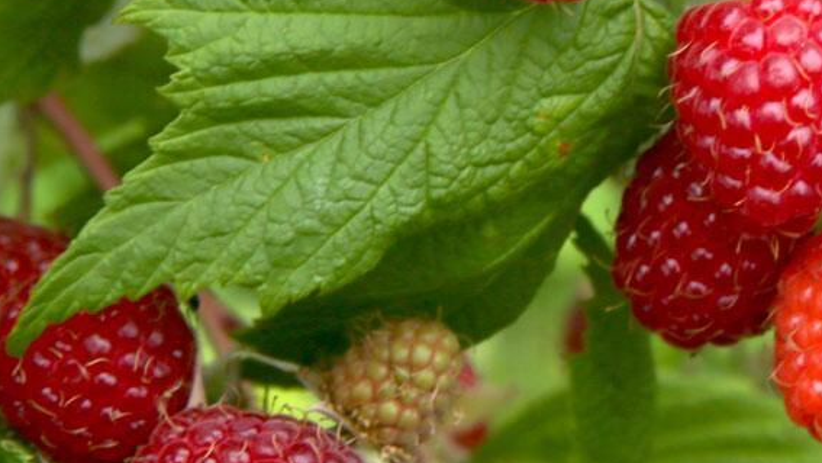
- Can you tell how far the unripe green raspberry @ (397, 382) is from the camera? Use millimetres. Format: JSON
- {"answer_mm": 287}
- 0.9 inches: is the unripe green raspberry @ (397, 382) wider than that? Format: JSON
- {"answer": false}
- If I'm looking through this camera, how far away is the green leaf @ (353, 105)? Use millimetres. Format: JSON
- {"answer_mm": 277}
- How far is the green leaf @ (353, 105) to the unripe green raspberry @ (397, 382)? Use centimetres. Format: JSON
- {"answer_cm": 2.7}
